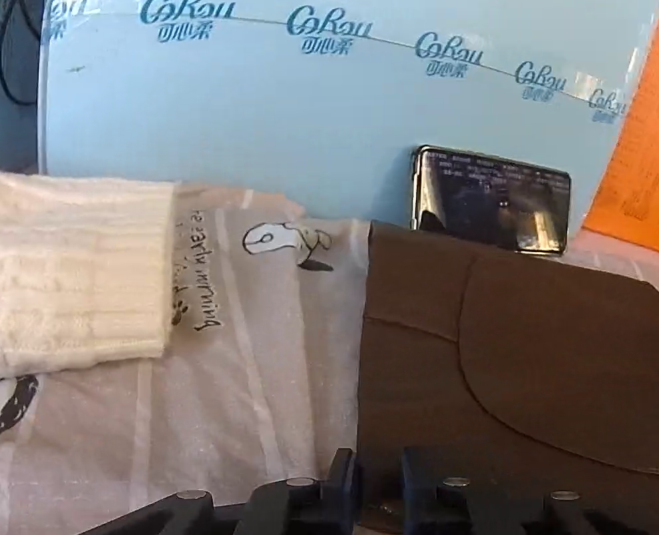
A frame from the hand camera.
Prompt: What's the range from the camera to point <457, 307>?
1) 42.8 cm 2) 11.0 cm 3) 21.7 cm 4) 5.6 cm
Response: 3)

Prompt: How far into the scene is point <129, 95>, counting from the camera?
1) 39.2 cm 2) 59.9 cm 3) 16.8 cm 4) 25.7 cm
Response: 4)

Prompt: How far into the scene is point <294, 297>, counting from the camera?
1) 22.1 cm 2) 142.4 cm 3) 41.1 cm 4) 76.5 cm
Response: 1)

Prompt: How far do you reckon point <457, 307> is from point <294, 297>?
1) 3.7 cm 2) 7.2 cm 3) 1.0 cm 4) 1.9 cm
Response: 2)

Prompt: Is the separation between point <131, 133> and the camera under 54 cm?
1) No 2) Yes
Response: 2)

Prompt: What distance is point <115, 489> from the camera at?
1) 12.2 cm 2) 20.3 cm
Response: 1)

